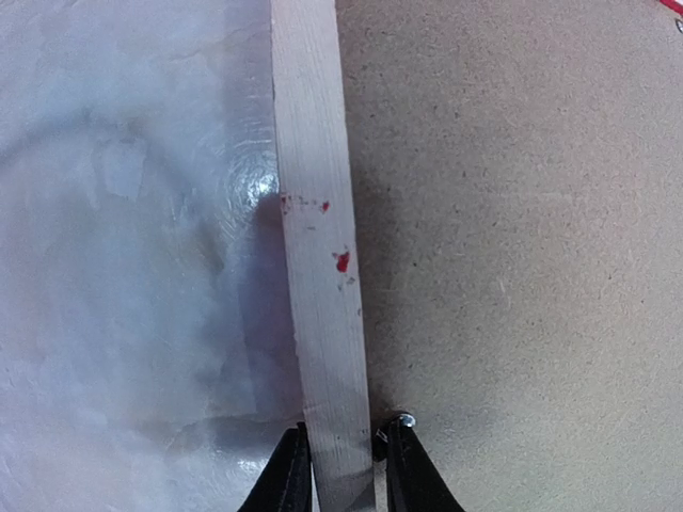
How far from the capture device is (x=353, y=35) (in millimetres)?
86

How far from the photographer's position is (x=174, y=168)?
0.092 meters

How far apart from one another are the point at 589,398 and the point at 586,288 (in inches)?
1.60

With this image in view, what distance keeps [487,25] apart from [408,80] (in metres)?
0.034

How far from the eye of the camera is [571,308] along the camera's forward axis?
100 millimetres

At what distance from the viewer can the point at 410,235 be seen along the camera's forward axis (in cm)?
9.3

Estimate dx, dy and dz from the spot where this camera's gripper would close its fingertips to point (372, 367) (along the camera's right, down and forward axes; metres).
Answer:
(0.007, -0.022, 0.001)

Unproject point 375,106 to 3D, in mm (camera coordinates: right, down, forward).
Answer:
(8, -38, 89)

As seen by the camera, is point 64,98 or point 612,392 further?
point 612,392

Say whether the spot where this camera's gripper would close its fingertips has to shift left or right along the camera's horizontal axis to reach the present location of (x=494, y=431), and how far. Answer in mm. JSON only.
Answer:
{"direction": "right", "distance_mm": 46}

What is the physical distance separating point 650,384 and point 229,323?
158 mm

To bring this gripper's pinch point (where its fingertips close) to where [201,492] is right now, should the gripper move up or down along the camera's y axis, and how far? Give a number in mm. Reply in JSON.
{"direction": "down", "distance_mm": 27}

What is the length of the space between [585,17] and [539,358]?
0.387ft

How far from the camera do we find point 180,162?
0.092 m

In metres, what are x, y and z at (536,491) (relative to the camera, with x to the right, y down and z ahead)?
(0.071, 0.086, 0.106)

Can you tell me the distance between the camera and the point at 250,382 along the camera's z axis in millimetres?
100

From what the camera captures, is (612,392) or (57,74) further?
(612,392)

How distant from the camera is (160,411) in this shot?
9.7cm

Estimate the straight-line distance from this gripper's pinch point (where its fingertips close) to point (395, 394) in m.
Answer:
0.019

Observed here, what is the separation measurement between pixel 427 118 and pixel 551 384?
88 millimetres

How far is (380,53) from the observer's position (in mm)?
88

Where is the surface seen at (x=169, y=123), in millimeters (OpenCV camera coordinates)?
(-47, -36, 91)

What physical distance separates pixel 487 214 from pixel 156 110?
9.4 cm

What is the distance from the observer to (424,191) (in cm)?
9.2
